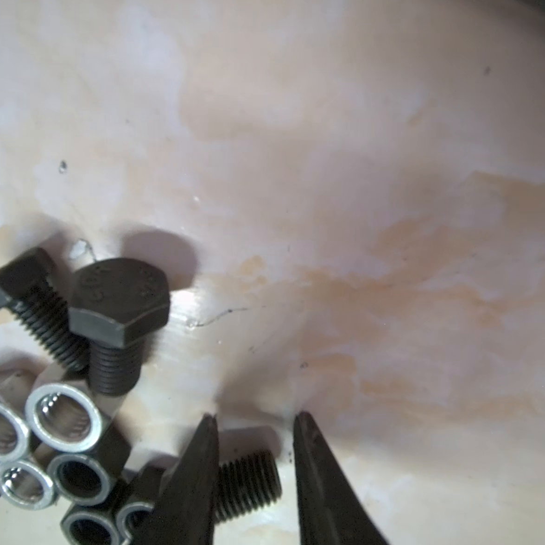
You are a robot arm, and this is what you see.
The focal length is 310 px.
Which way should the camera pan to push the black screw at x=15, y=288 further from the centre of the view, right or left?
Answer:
Right
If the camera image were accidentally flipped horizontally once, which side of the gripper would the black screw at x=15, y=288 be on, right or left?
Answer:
Right
